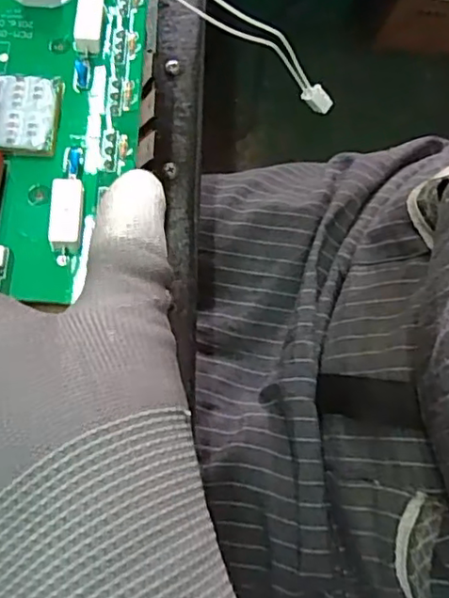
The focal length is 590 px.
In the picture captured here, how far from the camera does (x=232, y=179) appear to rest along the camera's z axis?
0.485m

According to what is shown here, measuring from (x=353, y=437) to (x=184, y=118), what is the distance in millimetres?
213

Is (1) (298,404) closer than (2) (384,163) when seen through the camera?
Yes

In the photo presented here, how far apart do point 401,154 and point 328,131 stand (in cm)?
86.7

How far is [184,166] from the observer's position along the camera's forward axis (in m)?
0.317

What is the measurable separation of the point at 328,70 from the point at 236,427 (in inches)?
42.26

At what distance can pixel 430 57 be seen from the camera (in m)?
1.288

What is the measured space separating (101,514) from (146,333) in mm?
46

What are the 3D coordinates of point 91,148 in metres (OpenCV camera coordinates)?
(-0.048, -0.054, 0.204)

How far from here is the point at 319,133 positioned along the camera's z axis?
1.356 meters

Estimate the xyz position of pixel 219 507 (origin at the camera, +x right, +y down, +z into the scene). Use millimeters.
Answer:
(-6, 130, 416)

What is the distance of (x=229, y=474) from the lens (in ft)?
1.358

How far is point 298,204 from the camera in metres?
0.465

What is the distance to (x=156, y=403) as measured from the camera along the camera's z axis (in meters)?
0.154

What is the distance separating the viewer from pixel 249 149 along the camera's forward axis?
3.962ft

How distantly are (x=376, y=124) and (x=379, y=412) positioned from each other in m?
1.124

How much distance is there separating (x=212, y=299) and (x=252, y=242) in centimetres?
5.4

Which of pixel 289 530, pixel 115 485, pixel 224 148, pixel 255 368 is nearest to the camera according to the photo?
pixel 115 485

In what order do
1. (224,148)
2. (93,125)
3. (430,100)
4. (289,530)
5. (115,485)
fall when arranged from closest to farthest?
(115,485) < (93,125) < (289,530) < (224,148) < (430,100)

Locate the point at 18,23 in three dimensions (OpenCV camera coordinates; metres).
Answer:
(-0.081, -0.108, 0.212)

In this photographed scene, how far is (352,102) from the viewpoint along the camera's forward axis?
1327mm

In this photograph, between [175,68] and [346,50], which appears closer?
[175,68]

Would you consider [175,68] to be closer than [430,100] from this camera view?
Yes
